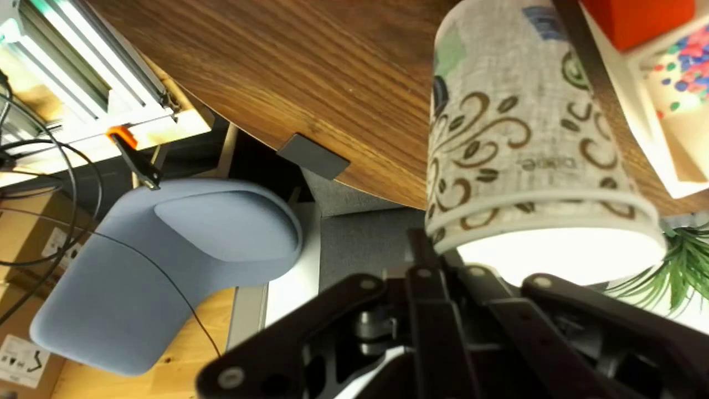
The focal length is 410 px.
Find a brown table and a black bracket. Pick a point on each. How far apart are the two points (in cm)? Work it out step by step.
Brown table: at (332, 83), depth: about 26.2 cm
Black bracket: at (312, 158), depth: about 31.2 cm
Difference across the image: about 4.6 cm
Depth difference = 31.2 - 26.2 = 5.0 cm
Distance = sqrt(difference across the image^2 + depth difference^2) = sqrt(4.6^2 + 5.0^2) = 6.8 cm
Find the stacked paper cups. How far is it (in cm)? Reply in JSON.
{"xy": [527, 128], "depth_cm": 14.0}
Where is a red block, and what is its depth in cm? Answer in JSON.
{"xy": [637, 24], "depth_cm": 17.2}
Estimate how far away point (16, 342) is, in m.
1.913
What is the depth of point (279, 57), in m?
0.245
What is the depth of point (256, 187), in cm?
135.7
